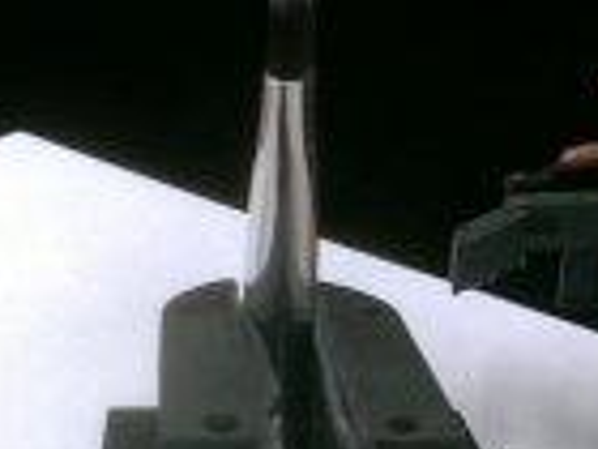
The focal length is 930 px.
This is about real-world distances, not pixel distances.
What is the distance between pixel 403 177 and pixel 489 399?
76.9cm

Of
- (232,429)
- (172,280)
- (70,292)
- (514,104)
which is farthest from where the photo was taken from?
(514,104)

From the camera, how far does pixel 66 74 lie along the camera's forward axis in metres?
1.346

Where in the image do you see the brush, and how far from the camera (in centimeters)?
(284, 130), 9.4 centimeters

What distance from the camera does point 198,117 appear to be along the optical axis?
1295mm

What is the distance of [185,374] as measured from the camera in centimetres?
8.5

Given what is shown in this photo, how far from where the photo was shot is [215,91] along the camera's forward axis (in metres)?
1.276

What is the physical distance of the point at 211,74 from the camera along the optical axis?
4.172 ft

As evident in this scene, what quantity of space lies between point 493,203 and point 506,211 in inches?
33.00

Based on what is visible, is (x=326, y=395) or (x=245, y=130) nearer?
(x=326, y=395)

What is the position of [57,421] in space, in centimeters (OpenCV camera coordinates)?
(-9.5, 7.7, 35.2)

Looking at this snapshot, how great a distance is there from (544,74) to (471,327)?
667mm

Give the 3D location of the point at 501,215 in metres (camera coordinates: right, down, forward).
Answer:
(0.078, -0.003, 0.378)

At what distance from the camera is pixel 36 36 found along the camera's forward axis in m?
1.345

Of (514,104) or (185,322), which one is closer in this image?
(185,322)

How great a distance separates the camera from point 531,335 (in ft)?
1.852

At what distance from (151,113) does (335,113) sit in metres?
0.269

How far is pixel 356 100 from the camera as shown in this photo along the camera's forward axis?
1.220 meters
